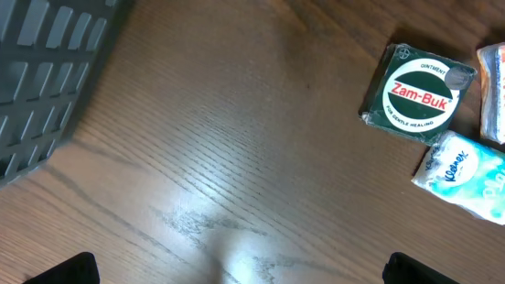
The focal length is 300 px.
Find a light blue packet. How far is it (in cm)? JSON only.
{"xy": [472, 175], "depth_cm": 23.3}
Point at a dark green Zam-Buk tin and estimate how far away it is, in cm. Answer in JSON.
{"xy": [413, 102], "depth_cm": 23.0}
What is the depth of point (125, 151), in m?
0.30
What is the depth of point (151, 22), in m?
0.27
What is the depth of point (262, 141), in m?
0.28
